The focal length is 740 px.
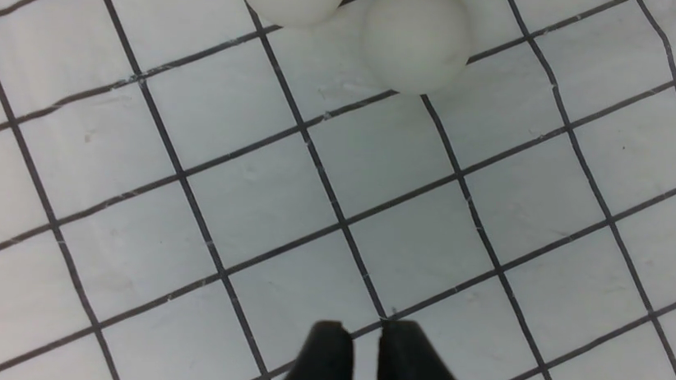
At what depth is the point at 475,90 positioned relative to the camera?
0.282 m

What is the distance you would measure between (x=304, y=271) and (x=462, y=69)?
9.7 centimetres

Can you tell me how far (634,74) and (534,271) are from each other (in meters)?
0.087

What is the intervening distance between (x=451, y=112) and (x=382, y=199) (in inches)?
1.68

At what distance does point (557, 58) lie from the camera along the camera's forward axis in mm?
286

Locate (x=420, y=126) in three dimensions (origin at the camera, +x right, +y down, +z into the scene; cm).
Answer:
(3.1, -2.4, 27.8)

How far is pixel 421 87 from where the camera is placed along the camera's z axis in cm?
26.3

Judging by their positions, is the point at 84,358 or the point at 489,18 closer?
the point at 84,358

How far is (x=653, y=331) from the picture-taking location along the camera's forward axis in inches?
10.97

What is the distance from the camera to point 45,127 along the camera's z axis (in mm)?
266

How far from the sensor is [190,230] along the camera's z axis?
267 millimetres

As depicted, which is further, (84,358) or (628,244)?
(628,244)

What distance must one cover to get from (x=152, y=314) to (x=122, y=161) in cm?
5.6

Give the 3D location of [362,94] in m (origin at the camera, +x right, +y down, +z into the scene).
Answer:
(0.009, -0.036, 0.278)

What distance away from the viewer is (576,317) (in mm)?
277

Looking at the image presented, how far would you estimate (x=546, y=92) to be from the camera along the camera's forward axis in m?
0.284

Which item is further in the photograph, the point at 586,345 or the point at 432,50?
the point at 586,345

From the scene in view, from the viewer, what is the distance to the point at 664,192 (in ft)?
0.935

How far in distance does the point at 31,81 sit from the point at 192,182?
6.7 cm

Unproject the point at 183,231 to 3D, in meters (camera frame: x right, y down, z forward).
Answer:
(-0.055, 0.015, 0.266)

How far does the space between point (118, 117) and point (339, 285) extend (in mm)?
100
